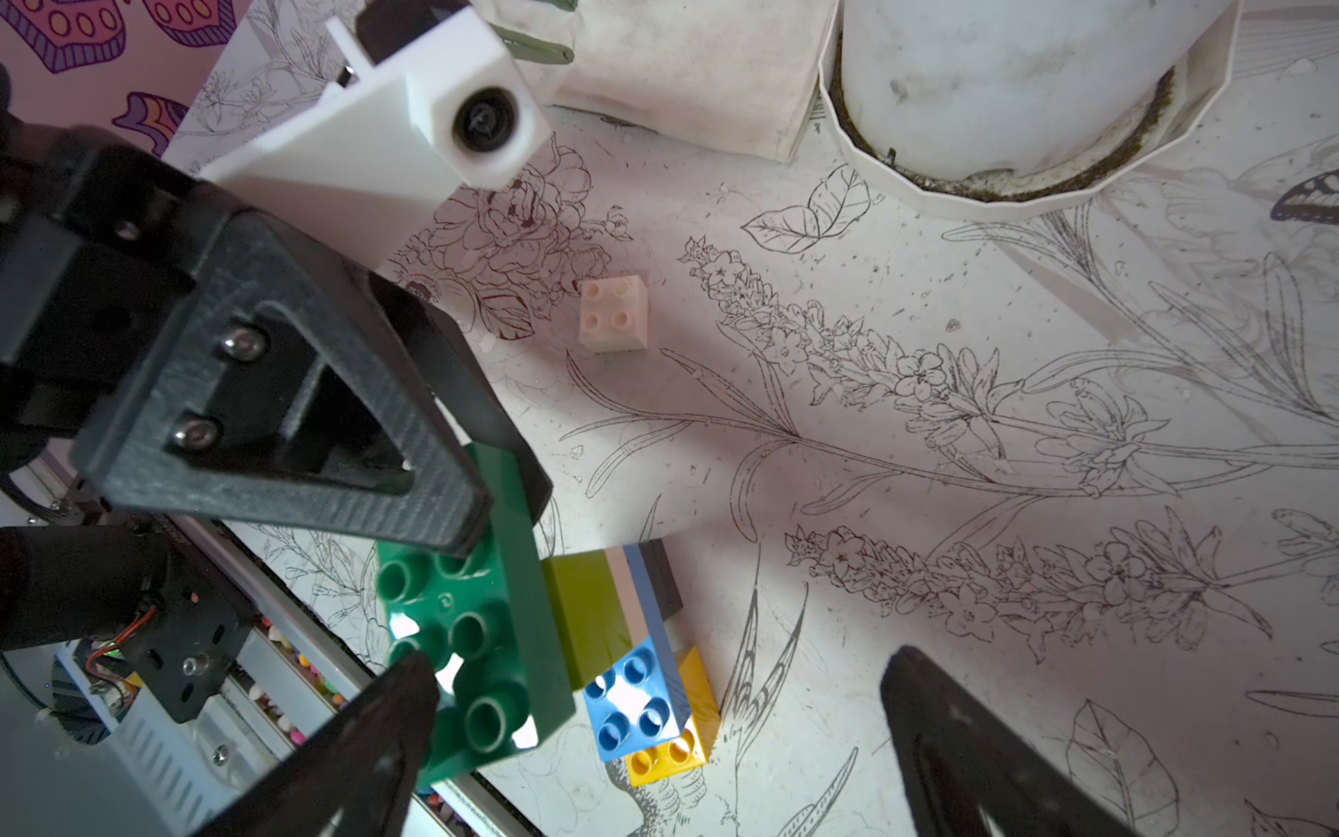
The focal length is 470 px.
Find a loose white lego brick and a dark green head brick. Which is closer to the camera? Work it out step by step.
Loose white lego brick: pixel (612, 312), depth ≈ 24.4 cm
Dark green head brick: pixel (475, 637), depth ≈ 10.2 cm
Compare the depths: 10.2 < 24.4
Answer: dark green head brick
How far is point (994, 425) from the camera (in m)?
0.21
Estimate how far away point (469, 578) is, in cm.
10.4
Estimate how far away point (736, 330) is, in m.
0.24
